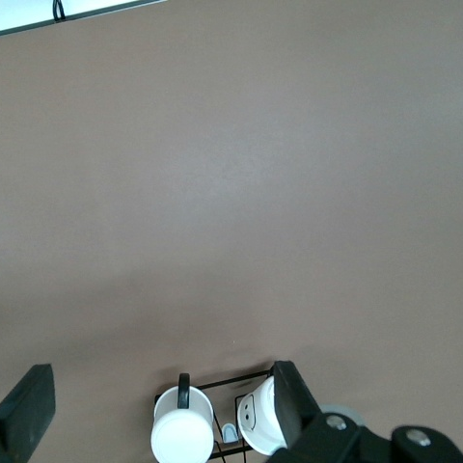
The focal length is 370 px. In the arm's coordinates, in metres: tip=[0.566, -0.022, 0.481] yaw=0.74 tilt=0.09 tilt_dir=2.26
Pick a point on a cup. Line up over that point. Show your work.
Cup: pixel (181, 436)
Going straight down, the gripper lands at: (179, 259)
Offset right in the image ≈ 0.003 m
Offset up in the image ≈ -0.231 m
Image right, in the arm's axes = (cos(yaw), sin(yaw)) = (cos(0.74), sin(0.74)) = (0.738, 0.674)
Image up, in the arm's axes = (-sin(yaw), cos(yaw)) = (-0.674, 0.738)
Move = offset right · image right + offset up · image up = 0.003 · (0.738, 0.674) + (-0.231) · (-0.674, 0.738) = (0.158, -0.168) m
Target = tip + move = (0.566, -0.022) + (0.158, -0.168) = (0.724, -0.190) m
Length of the move = √(0.158² + (-0.168)²) = 0.231 m
Lined up already (within 0.02 m)? 0.231 ≥ 0.02, so no
